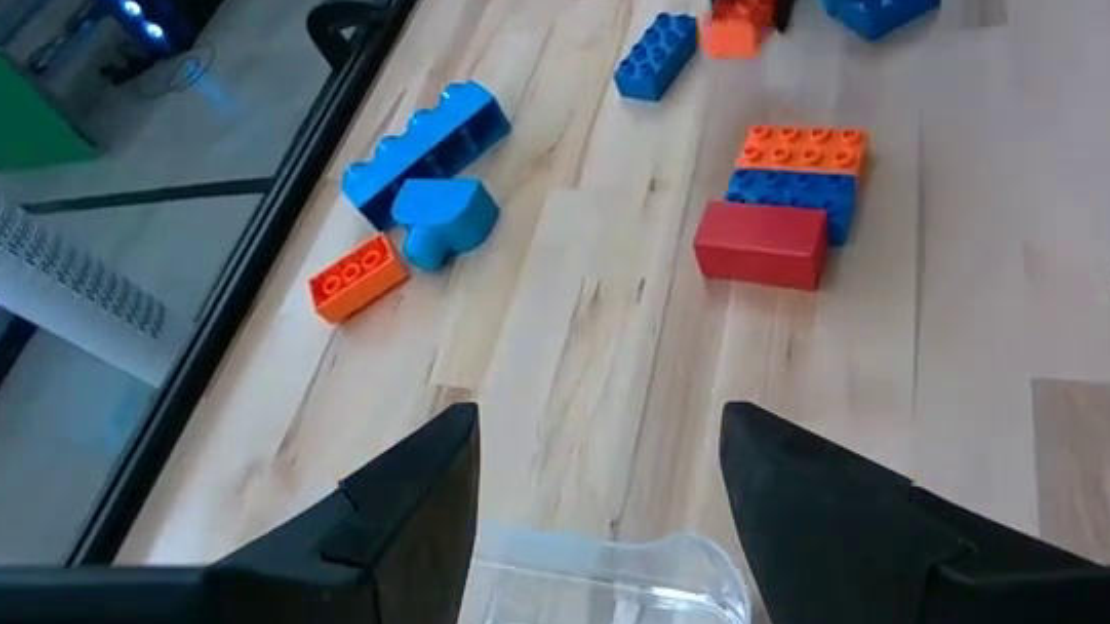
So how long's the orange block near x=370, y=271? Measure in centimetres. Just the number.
6.4

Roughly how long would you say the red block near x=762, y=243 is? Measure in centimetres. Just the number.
6.2

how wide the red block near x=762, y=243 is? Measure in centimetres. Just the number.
3.9

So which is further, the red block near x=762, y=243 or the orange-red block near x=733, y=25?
orange-red block

